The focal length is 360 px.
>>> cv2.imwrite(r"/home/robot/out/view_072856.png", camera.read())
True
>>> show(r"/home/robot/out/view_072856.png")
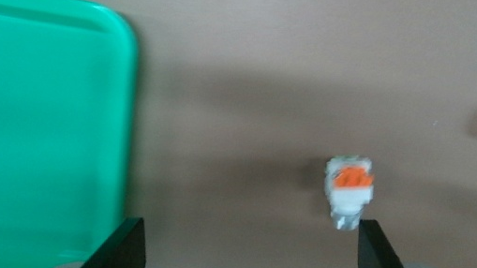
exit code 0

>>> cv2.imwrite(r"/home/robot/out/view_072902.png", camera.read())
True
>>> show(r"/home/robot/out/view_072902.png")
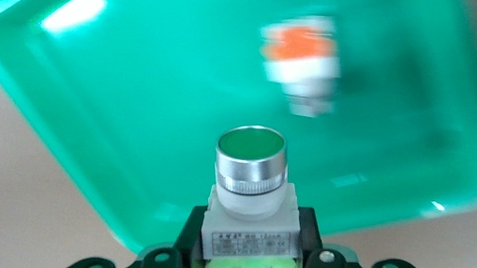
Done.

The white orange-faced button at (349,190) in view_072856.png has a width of 2 inches.
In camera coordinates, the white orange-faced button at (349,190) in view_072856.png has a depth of 14 inches.
